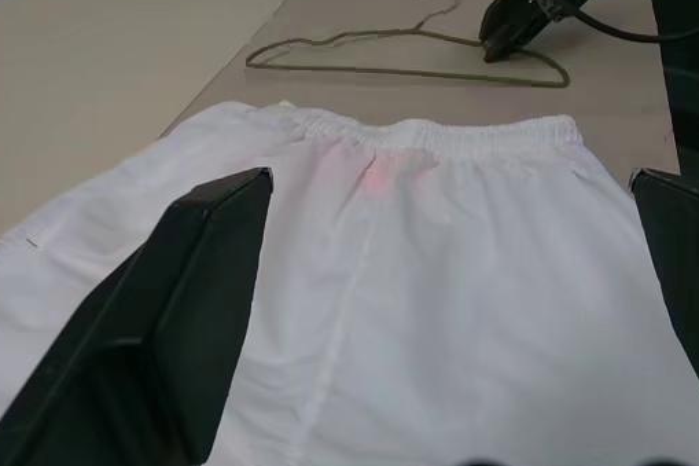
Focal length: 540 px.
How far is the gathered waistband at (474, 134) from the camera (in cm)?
36.6
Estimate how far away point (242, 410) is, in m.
0.240
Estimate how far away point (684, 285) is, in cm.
8.6
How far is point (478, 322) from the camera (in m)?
0.269
